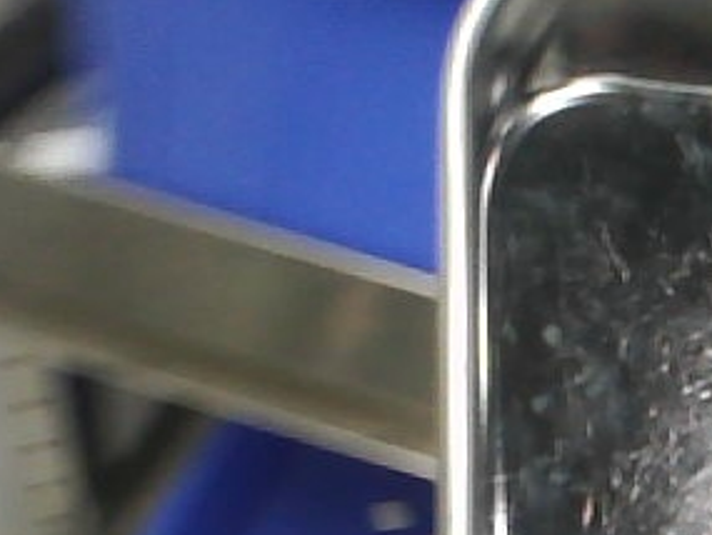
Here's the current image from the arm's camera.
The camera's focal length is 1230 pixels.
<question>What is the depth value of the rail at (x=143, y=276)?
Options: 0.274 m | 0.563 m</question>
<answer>0.563 m</answer>
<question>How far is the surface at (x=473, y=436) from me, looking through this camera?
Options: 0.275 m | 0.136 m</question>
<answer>0.136 m</answer>
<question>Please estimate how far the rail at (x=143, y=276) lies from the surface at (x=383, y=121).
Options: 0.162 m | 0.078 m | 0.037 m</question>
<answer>0.162 m</answer>
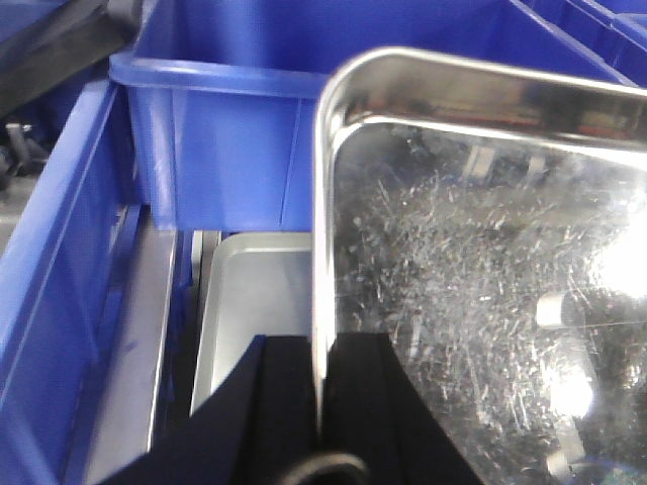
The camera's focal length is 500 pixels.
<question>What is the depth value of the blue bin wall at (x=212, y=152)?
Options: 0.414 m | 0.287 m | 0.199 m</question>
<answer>0.414 m</answer>
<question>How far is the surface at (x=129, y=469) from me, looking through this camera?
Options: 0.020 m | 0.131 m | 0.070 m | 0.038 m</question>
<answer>0.070 m</answer>
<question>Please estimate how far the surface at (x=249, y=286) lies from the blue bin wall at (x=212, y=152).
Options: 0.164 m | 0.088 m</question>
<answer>0.164 m</answer>
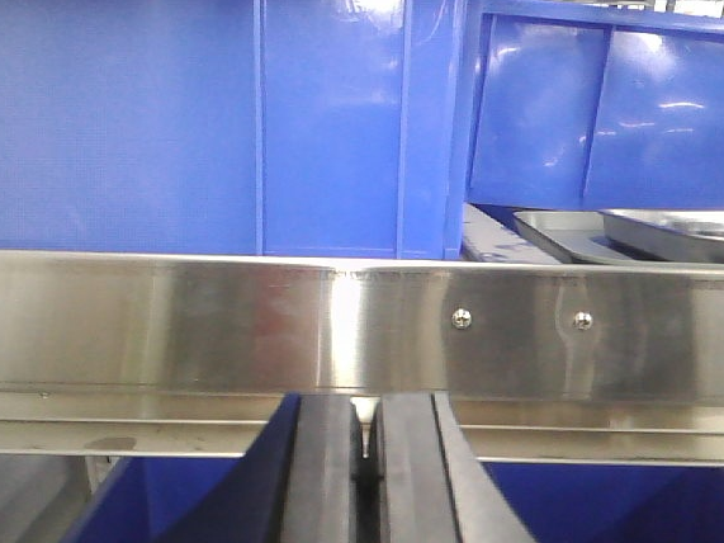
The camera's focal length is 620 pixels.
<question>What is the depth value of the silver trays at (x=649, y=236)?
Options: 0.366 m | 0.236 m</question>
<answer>0.366 m</answer>
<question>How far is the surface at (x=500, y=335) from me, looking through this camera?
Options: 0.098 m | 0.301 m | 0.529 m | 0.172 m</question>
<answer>0.301 m</answer>
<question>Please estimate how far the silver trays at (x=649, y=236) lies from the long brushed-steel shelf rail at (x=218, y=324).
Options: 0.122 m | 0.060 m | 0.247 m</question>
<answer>0.247 m</answer>
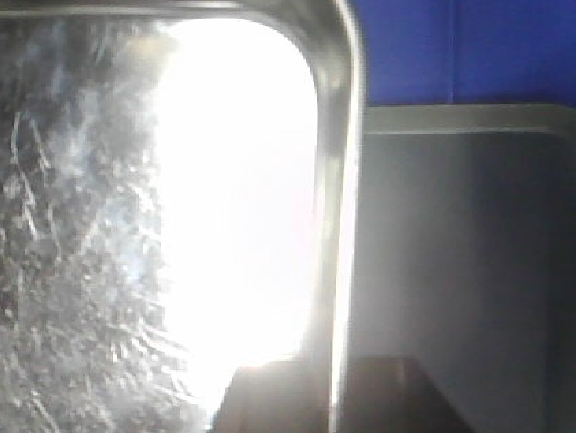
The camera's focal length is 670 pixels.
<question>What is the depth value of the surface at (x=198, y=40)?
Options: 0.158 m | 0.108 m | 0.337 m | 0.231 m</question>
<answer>0.158 m</answer>
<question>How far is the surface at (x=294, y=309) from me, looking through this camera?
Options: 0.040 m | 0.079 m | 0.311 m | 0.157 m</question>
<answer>0.157 m</answer>
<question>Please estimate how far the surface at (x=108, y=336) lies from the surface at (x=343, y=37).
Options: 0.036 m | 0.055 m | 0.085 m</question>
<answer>0.085 m</answer>
